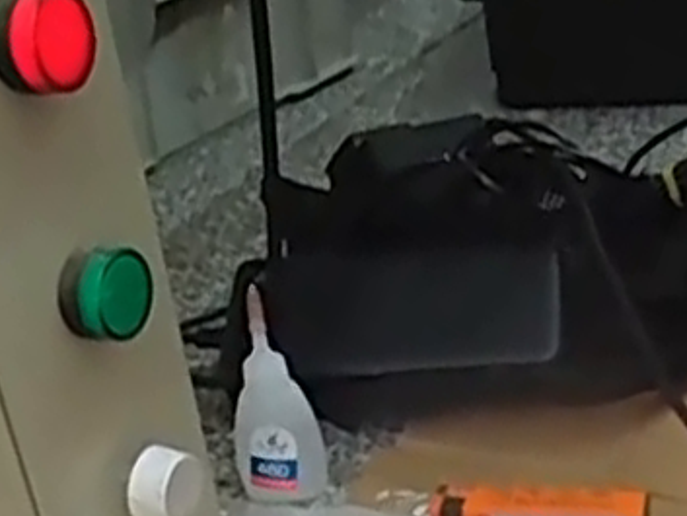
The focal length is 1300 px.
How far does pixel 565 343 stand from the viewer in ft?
1.799

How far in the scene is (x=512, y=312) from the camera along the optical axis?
56.9 centimetres

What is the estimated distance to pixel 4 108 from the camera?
365 mm

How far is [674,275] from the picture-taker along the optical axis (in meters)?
0.582

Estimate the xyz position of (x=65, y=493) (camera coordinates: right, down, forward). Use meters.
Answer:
(-0.084, 0.072, 0.398)

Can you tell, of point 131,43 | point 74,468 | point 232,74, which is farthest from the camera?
point 232,74

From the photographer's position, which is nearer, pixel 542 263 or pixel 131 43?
pixel 542 263

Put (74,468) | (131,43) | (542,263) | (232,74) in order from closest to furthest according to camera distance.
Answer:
(74,468)
(542,263)
(131,43)
(232,74)

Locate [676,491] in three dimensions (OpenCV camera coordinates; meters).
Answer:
(0.129, 0.091, 0.492)

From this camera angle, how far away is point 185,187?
2.855 ft

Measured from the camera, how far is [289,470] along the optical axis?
0.522m

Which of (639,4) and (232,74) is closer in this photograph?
(639,4)

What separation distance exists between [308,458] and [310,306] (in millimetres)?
106

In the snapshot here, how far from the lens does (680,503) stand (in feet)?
1.605

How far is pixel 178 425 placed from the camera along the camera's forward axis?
432mm

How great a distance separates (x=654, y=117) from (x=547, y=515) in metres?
0.474

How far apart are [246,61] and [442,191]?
1.249 ft

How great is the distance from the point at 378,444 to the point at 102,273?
8.35 inches

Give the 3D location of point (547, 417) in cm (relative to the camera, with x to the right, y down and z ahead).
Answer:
(8.6, 6.7, 54.0)

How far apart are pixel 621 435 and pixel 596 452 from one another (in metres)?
0.013

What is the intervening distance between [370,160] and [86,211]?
27.3cm

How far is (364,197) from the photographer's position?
634 mm

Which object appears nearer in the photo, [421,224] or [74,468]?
[74,468]
